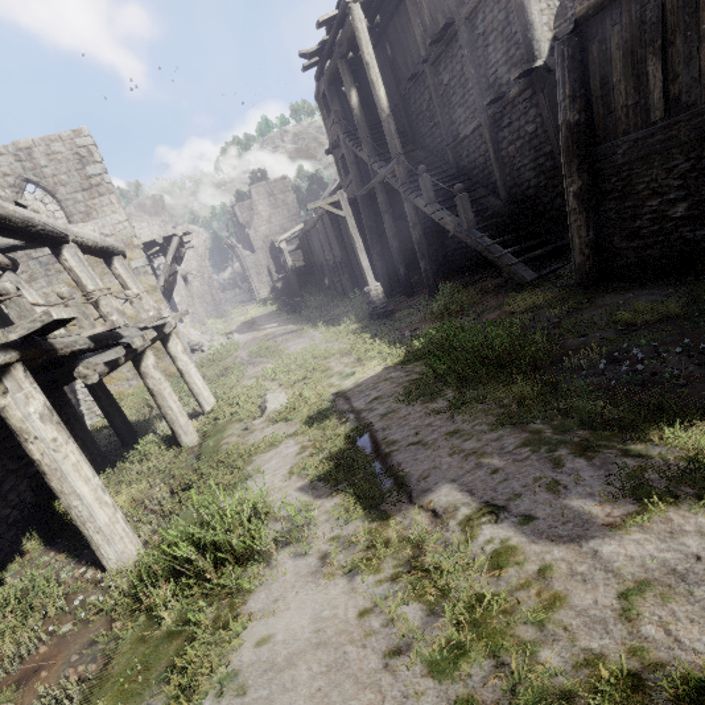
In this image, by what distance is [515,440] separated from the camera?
3.94 m

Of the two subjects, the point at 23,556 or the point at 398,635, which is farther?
the point at 23,556

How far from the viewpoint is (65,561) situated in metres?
5.51

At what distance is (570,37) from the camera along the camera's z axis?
773 cm

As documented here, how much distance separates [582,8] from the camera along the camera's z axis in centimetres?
744

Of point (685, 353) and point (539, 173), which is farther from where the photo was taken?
point (539, 173)

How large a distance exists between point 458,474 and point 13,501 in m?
7.10

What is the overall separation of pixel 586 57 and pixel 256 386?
9.60m

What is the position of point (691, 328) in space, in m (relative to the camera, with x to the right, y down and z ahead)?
(4.24, -0.30, 5.36)

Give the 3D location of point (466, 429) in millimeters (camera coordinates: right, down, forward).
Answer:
(1230, 840, 4546)

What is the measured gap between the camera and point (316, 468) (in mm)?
5026

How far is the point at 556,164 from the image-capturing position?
1191 cm

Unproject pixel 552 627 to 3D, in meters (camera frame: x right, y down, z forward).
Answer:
(1.00, 1.38, 2.09)

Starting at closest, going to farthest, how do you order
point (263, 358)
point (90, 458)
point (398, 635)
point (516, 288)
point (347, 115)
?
point (398, 635)
point (90, 458)
point (516, 288)
point (263, 358)
point (347, 115)

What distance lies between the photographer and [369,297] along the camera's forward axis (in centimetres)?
1616

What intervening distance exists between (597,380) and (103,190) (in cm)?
2078

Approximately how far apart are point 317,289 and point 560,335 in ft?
95.1

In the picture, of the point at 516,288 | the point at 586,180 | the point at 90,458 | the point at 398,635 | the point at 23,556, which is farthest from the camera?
the point at 516,288

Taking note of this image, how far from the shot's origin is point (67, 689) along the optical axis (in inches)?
116

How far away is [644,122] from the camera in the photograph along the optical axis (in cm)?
712

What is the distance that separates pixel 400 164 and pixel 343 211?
268 centimetres

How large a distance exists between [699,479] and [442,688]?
2053 millimetres

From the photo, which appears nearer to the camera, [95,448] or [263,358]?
[95,448]
